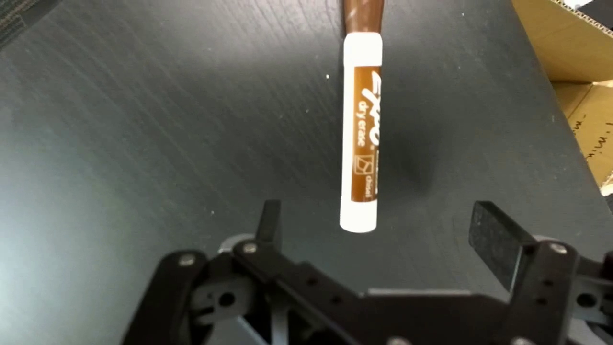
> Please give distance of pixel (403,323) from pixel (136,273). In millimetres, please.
around 168 millimetres
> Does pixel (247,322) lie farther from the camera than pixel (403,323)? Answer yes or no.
yes
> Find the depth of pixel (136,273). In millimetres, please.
around 197 millimetres
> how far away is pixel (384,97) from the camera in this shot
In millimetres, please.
around 173 millimetres
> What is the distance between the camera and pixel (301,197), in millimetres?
around 187 millimetres
